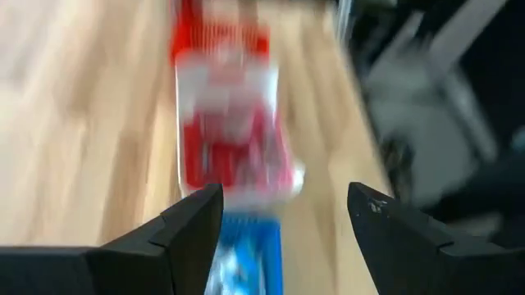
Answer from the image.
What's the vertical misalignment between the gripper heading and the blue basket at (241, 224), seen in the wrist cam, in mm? down by 123
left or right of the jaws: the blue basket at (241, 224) left
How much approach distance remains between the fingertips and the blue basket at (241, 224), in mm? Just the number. 152
